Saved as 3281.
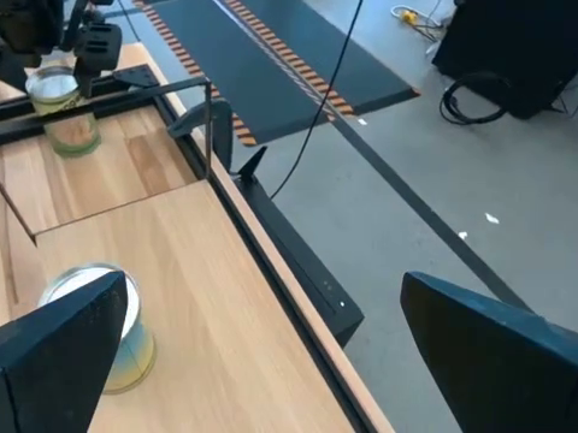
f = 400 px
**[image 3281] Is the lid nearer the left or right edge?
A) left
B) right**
A) left

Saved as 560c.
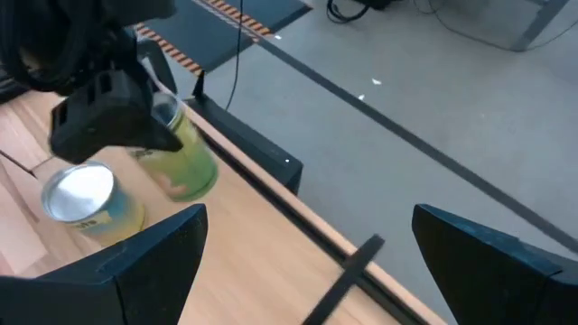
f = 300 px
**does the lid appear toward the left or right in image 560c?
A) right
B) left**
B) left

